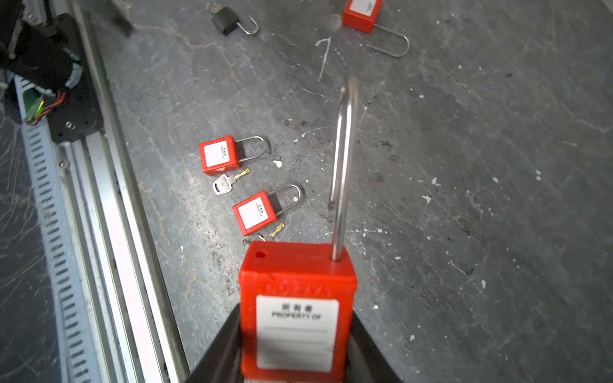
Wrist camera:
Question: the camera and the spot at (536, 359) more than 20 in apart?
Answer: Nope

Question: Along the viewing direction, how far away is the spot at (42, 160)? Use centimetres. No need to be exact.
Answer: 31 cm

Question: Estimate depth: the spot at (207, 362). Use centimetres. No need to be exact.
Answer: 6 cm

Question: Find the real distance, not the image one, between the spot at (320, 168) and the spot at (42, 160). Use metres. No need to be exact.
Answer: 0.40 m

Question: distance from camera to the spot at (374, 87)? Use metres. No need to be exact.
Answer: 0.30 m

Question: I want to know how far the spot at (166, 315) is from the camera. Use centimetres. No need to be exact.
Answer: 27 cm

